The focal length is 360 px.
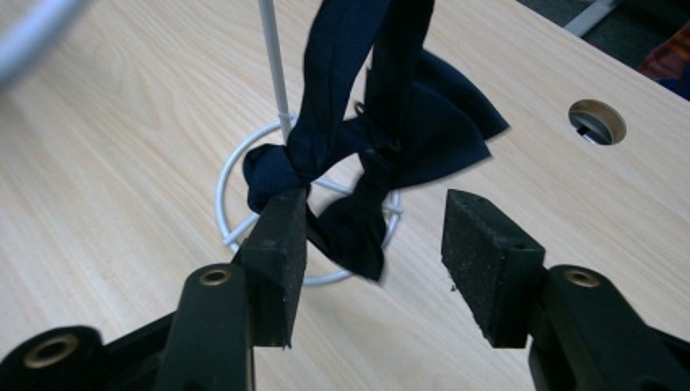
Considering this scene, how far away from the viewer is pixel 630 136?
0.301 meters

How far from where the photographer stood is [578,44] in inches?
13.52

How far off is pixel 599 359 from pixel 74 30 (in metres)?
0.441

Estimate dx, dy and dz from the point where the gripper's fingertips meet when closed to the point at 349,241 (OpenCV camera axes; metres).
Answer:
(-0.007, 0.012, 0.029)

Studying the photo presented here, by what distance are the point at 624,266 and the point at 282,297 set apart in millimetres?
282

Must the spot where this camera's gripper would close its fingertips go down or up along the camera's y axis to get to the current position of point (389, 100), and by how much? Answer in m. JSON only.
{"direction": "up", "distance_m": 0.037}

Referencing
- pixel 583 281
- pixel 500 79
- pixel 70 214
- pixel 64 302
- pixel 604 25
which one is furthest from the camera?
pixel 604 25

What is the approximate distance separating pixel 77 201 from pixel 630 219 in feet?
1.361

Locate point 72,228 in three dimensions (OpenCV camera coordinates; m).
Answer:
(-0.192, 0.024, 0.247)

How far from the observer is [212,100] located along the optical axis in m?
0.299

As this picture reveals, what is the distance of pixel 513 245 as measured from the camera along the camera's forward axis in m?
0.071

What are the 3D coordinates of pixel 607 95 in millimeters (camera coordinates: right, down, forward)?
(239, -91, 319)

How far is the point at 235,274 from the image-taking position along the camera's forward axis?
68 millimetres

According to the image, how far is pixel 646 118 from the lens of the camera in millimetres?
309

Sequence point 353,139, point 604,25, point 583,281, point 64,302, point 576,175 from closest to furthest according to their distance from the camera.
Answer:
point 583,281, point 353,139, point 64,302, point 576,175, point 604,25

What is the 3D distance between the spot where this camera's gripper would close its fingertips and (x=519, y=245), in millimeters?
49

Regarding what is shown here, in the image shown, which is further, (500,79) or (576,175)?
(500,79)

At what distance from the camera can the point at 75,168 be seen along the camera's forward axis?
10.54 inches

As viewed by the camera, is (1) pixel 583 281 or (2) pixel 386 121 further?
(2) pixel 386 121

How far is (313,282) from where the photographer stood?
0.235 m

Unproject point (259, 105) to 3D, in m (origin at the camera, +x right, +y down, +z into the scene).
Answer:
(-0.072, -0.076, 0.298)

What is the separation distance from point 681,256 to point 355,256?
26.8cm

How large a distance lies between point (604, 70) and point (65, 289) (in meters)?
0.474

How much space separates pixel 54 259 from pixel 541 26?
0.461m

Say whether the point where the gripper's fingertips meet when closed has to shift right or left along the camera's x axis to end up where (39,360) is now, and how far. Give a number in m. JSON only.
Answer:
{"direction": "left", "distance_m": 0.054}

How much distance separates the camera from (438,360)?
0.726 feet

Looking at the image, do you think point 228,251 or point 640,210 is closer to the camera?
point 228,251
